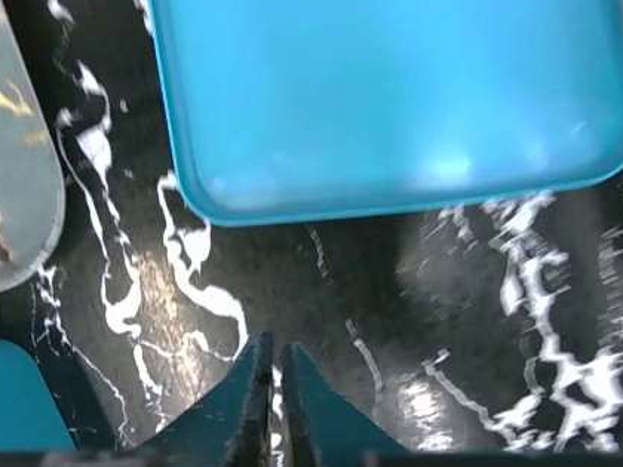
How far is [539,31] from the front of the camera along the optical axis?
0.237 metres

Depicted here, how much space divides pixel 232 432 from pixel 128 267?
0.633 ft

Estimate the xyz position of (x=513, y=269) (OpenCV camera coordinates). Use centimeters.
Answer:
(8.5, 1.5, 25.0)

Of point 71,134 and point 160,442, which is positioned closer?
point 160,442

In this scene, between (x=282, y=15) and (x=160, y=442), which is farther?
(x=282, y=15)

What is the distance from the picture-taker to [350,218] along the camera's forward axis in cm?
25.3

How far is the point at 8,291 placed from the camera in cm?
26.9

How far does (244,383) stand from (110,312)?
0.174 metres

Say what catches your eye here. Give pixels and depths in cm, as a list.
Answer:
- blue lid (393, 65): 24.3 cm

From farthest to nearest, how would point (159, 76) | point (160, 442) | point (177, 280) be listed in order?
point (177, 280)
point (159, 76)
point (160, 442)

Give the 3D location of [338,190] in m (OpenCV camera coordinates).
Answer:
(0.011, -0.018, 0.249)

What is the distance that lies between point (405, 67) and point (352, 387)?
5.49 inches

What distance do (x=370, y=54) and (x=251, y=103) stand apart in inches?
2.06

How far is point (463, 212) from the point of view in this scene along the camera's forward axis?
24.9 cm

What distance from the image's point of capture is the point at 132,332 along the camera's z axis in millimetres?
266

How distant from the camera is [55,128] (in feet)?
0.850

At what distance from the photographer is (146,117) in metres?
0.255

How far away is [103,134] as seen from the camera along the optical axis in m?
0.258
